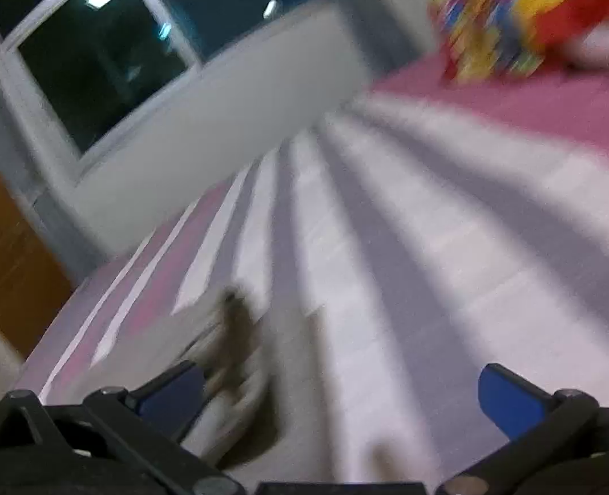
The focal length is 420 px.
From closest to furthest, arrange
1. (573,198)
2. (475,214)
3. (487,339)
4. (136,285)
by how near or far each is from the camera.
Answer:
1. (487,339)
2. (573,198)
3. (475,214)
4. (136,285)

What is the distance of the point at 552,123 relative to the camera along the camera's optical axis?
0.388m

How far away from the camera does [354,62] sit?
189.5 centimetres

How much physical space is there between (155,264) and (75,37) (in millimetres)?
1652

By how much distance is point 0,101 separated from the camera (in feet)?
5.544

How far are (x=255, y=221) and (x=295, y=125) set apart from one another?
1381 mm

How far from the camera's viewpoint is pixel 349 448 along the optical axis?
8.35 inches

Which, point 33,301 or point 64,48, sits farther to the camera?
point 33,301

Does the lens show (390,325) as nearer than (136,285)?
Yes

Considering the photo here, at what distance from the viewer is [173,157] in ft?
6.474

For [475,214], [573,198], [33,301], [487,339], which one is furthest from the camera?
[33,301]

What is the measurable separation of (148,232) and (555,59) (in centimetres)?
195.5

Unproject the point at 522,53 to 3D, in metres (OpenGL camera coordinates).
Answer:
(0.322, 0.299, -0.535)

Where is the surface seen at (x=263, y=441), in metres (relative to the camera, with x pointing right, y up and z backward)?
(-0.029, -0.125, -0.255)

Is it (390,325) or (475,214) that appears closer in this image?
(390,325)

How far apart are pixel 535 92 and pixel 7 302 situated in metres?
2.658

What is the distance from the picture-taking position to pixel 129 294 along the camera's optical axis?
0.821 meters

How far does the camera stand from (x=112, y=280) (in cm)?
111.3

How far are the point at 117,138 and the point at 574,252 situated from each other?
6.944 feet

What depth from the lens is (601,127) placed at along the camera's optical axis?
32.4 cm

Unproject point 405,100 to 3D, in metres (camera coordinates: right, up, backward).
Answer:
(0.214, 0.322, -0.870)

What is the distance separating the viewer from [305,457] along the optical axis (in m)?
0.225

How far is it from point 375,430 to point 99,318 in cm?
79.7
